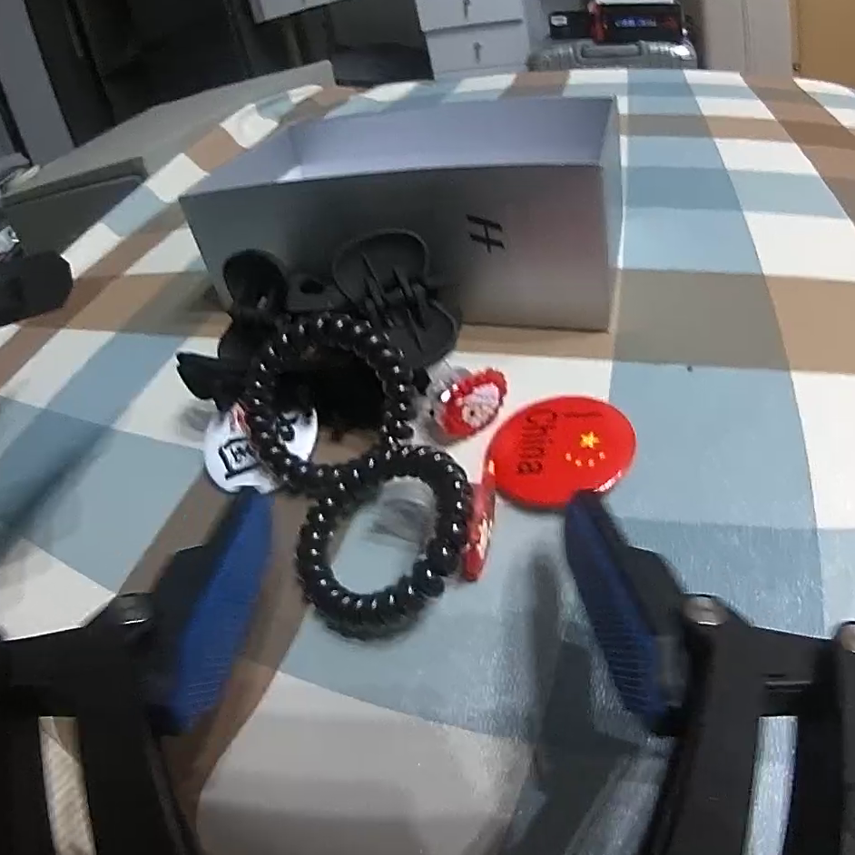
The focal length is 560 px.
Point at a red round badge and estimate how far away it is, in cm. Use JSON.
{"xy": [559, 447], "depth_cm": 15.0}
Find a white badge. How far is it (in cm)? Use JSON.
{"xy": [231, 464], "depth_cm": 17.2}
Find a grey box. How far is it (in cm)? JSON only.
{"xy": [508, 189], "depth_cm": 17.3}
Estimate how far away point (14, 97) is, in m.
2.23
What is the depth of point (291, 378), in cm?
17.2
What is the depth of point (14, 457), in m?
0.21
